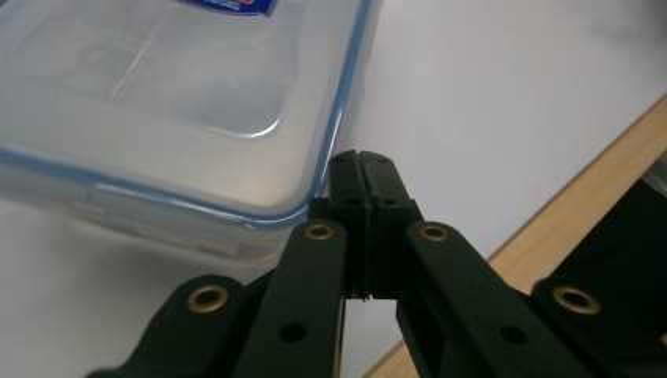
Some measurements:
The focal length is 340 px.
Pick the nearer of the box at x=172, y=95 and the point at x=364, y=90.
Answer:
Between the box at x=172, y=95 and the point at x=364, y=90, the one closer to the camera is the box at x=172, y=95.
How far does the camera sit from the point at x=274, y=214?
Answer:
The distance from the camera to the point at x=274, y=214 is 16.4 cm.
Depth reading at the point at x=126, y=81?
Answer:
The range from the camera to the point at x=126, y=81 is 18.3 cm.
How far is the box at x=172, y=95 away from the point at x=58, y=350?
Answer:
The straight-line distance between the box at x=172, y=95 and the point at x=58, y=350 is 12.6 cm.
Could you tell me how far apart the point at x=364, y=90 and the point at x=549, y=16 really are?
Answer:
Straight-line distance, the point at x=364, y=90 to the point at x=549, y=16: 21.4 cm.
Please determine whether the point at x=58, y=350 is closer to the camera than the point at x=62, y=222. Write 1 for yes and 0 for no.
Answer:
1
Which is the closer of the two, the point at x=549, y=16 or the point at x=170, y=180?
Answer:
Between the point at x=549, y=16 and the point at x=170, y=180, the one more in the foreground is the point at x=170, y=180.
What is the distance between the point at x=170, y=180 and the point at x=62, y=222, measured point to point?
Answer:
The real-world distance between the point at x=170, y=180 and the point at x=62, y=222 is approximately 4.6 cm.
